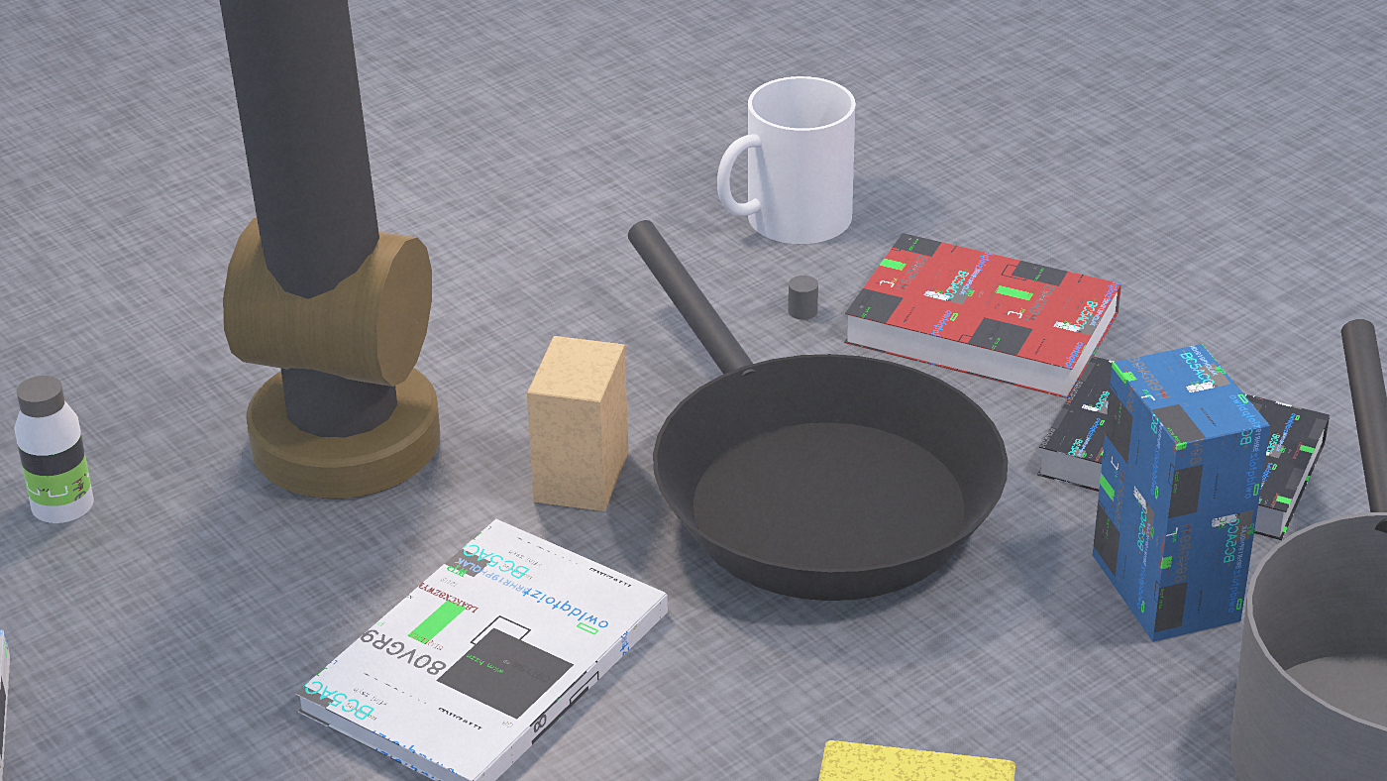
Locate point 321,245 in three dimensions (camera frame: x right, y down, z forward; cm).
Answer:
(-24.3, -9.5, 168.5)

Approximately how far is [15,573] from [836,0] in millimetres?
992

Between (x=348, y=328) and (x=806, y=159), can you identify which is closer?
(x=348, y=328)

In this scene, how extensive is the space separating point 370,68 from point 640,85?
24.2 centimetres

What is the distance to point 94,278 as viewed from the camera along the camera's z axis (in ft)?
6.599

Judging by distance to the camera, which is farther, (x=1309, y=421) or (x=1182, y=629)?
(x=1309, y=421)

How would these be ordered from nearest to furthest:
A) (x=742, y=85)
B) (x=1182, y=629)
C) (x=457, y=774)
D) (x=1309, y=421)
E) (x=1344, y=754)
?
1. (x=1344, y=754)
2. (x=457, y=774)
3. (x=1182, y=629)
4. (x=1309, y=421)
5. (x=742, y=85)

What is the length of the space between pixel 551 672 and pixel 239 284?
34.5cm

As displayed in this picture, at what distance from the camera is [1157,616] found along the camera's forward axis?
164.3 cm

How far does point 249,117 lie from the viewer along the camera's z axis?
163.5 cm

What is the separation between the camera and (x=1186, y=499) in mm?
1589

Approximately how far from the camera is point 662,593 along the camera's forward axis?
1676 millimetres

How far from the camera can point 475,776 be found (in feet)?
5.062

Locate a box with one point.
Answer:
(578, 423)

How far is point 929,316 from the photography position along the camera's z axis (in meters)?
1.907

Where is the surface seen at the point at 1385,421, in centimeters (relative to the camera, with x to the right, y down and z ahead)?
(43.8, 2.0, 163.0)

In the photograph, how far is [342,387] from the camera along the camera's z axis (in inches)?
69.25

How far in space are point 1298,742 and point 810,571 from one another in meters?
0.334
